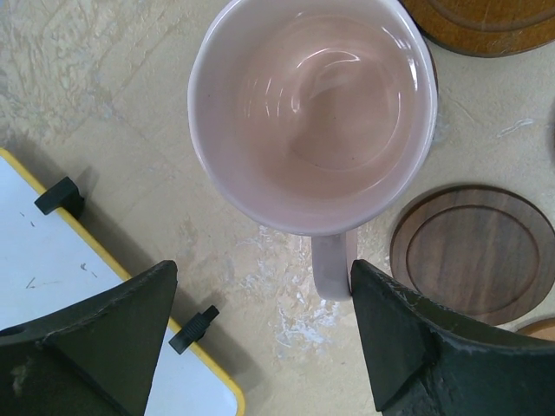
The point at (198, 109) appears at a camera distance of 13 cm.
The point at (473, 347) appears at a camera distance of 6 cm.
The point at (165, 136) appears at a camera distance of 25 cm.
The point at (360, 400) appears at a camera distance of 26 cm.
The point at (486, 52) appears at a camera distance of 17 cm.
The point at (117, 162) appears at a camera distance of 27 cm.
